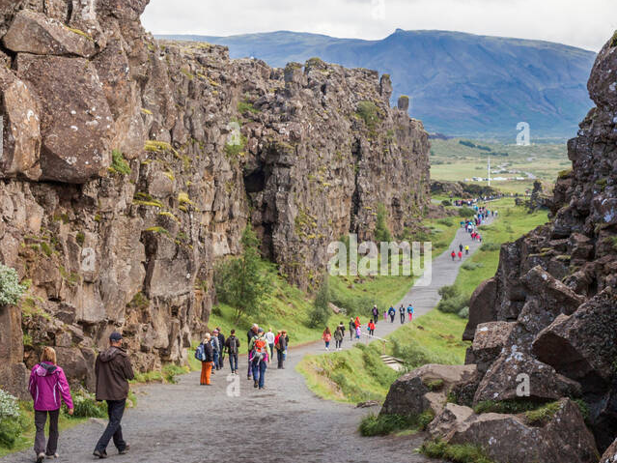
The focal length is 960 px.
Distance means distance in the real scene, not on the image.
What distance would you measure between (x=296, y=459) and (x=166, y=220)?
24288mm

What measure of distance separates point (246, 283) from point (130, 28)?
31447 millimetres

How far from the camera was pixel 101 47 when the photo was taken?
3672 cm

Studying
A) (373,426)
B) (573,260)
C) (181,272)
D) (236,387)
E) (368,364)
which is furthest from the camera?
(368,364)

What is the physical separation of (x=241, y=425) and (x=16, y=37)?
1480 centimetres

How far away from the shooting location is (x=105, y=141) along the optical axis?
35062 mm

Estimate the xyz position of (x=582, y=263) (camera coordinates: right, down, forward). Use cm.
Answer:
(884, 102, 3049)

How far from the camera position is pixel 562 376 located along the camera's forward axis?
2299cm

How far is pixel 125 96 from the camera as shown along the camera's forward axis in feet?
124

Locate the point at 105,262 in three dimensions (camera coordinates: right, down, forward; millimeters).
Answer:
(-7924, 1253, 38458)

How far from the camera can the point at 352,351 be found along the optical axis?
60.6 metres

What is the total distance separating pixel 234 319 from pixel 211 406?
33993 mm

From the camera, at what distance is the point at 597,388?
23.1 metres

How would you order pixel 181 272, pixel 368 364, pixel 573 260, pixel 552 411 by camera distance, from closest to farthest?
1. pixel 552 411
2. pixel 573 260
3. pixel 181 272
4. pixel 368 364

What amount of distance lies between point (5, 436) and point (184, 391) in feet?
53.2

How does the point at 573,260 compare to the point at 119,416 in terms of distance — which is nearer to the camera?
the point at 119,416

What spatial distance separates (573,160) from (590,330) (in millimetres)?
13646

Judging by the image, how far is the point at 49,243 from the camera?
34036 millimetres

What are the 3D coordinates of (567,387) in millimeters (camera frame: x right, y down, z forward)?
(6260, 3755, 22706)

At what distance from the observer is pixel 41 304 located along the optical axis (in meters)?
31.3

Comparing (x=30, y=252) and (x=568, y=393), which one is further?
(x=30, y=252)

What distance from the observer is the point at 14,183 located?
3236cm
